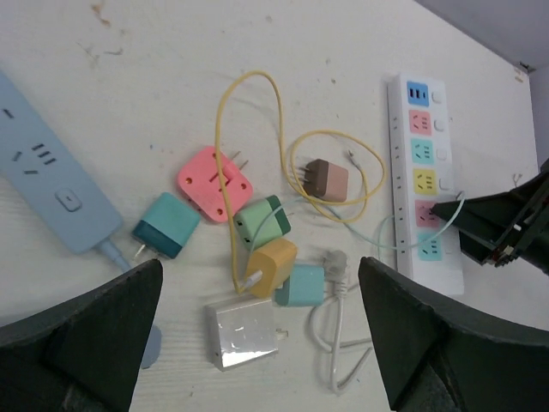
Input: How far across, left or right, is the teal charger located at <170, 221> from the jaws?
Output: Left by 0.083 metres
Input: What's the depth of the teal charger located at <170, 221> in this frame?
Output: 0.278 metres
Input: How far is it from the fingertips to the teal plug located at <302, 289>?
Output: 0.192 metres
